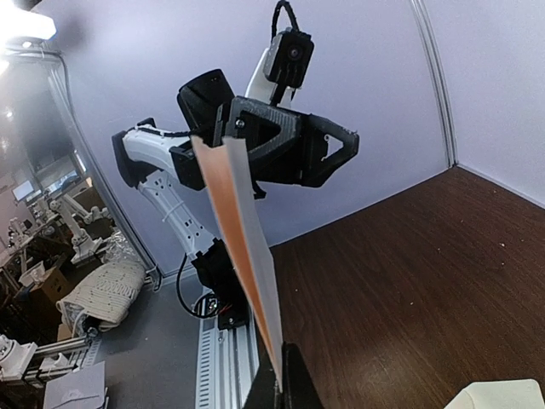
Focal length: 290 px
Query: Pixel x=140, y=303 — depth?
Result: 74.6 centimeters
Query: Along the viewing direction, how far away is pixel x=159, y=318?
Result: 65.8 centimeters
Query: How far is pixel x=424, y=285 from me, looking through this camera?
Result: 47.4 centimeters
